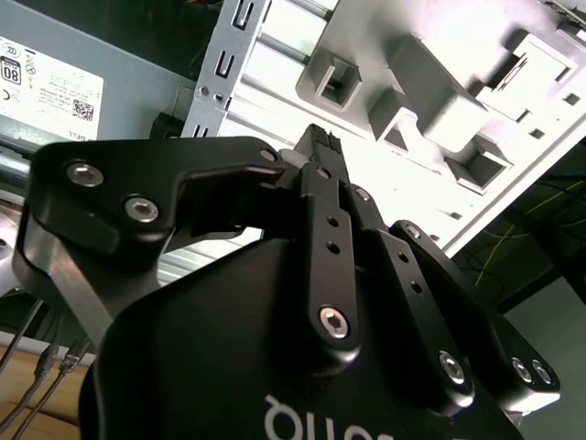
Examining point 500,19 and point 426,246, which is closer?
point 426,246

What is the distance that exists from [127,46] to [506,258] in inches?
71.05

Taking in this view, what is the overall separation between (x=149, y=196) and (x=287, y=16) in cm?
27.4

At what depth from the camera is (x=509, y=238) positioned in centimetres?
154.2

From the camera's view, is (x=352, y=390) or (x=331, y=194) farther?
(x=331, y=194)

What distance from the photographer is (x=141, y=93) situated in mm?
182

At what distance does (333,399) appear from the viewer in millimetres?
65

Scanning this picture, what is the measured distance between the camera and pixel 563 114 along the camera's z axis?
34.9cm

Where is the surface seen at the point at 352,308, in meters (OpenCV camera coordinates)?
(0.013, 0.019, 0.076)

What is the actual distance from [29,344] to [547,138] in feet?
4.53

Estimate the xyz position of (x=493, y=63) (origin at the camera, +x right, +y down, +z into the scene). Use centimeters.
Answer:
(17.8, -13.6, 31.5)

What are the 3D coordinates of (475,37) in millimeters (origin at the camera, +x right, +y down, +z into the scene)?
(155, -152, 301)

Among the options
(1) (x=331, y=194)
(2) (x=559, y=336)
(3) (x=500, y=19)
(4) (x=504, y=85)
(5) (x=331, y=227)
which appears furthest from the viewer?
(2) (x=559, y=336)

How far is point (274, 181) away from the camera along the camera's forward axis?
4.64 inches

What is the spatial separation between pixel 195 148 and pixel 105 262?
0.04 metres

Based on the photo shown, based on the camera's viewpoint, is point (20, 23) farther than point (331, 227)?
Yes

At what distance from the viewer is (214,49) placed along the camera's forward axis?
0.503ft

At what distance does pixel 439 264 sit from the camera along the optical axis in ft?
0.38

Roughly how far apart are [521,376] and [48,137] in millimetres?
235

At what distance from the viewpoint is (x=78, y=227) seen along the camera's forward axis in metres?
0.07

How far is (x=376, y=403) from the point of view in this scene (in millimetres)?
69

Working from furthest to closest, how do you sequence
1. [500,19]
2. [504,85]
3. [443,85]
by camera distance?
[504,85]
[500,19]
[443,85]
